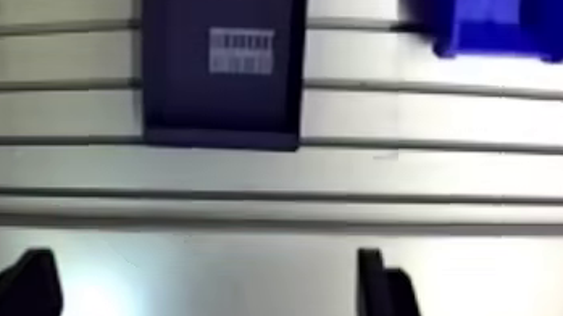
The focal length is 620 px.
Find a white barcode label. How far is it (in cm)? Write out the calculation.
Position in the image: (239, 45)
Edge pixels: (208, 50), (271, 52)
Size in pixels = √((271 - 208)² + (52 - 50)²) = 63 px
Real size ≈ 5.0 cm
Depth = focal length · real size / size in pixels = 620 · 5.0 / 63 = 49.2 cm
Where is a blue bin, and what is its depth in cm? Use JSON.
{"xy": [507, 12], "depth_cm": 46.8}
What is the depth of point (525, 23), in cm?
46.8
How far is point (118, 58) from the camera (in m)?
0.48
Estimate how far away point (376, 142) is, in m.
0.52
